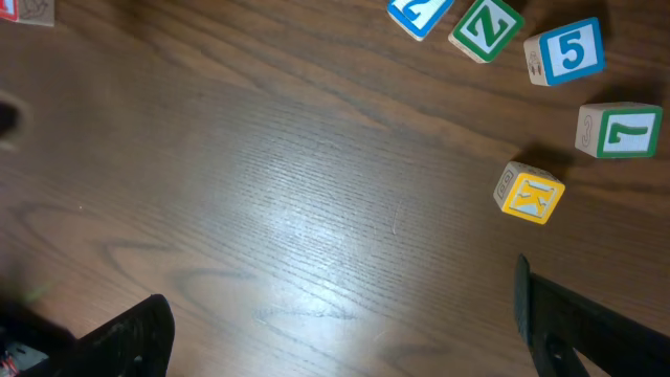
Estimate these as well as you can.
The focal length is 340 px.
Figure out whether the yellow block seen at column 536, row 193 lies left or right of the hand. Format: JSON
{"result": "right"}
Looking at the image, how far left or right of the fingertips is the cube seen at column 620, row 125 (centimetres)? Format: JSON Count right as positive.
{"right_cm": 17.1}
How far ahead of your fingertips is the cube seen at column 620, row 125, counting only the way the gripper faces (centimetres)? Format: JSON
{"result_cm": 12.6}
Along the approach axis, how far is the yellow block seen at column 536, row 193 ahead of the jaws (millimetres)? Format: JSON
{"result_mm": 130}
